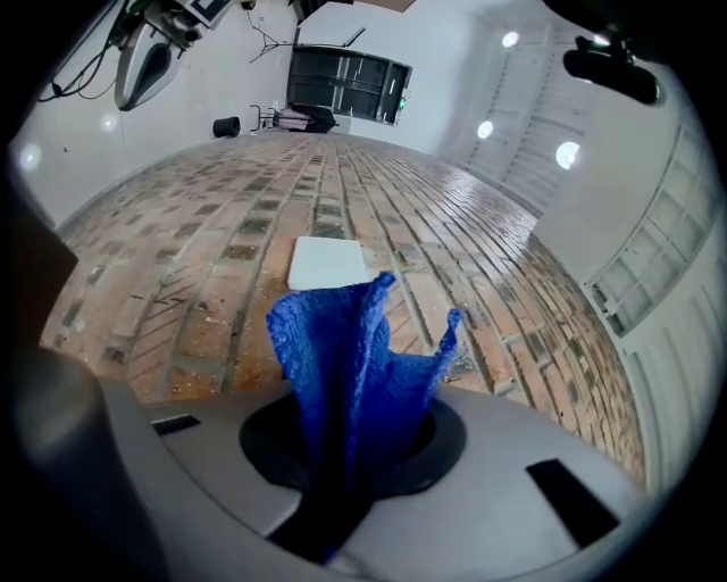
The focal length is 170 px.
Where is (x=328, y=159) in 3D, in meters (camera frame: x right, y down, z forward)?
(-0.149, -0.567, 0.660)

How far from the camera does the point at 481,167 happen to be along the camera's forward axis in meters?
3.605

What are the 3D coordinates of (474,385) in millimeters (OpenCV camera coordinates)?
(114, 102, 142)

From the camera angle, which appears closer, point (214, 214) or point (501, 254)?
point (214, 214)

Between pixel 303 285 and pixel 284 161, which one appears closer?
pixel 303 285

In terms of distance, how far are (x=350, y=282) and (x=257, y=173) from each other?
0.512 meters

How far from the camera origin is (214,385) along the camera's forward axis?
9.9cm

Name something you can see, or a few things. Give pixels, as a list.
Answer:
- crumpled blue terry cloth (348, 352)

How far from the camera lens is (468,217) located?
0.492 m

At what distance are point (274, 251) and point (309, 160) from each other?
0.617 meters

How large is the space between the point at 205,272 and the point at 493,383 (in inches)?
14.05

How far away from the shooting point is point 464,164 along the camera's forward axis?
387.7 cm

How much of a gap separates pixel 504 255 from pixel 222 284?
0.577 m

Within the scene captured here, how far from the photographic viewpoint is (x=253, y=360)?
0.121 m

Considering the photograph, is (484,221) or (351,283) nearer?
(351,283)

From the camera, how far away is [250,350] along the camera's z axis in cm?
12.6

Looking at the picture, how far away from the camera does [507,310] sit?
0.748 feet

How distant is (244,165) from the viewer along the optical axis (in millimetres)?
473
